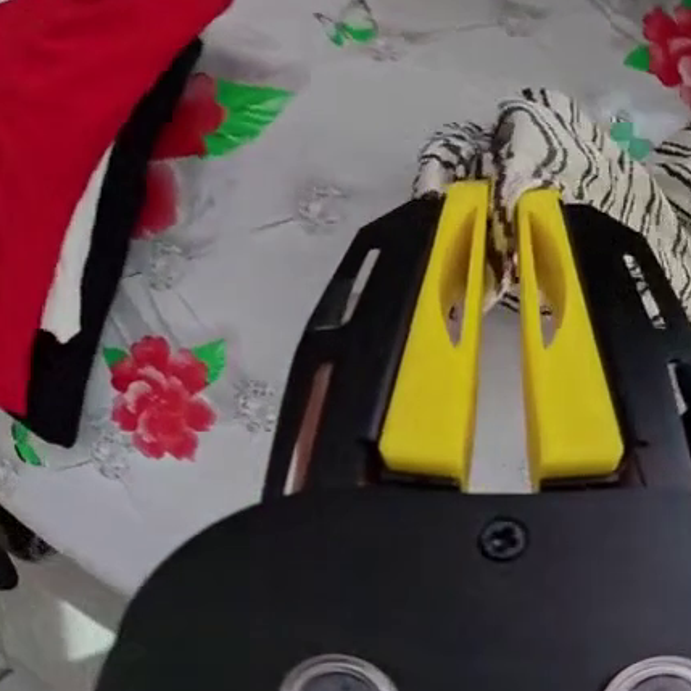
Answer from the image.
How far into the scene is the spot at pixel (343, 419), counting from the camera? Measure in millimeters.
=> 78 millimeters
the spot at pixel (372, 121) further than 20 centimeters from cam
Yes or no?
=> yes
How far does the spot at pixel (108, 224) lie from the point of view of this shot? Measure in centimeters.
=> 33.3 centimeters
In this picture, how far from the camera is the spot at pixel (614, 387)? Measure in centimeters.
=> 6.8 centimeters
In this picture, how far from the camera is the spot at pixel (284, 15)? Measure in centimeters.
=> 34.0 centimeters
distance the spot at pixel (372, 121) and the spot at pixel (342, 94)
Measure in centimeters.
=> 3.6 centimeters
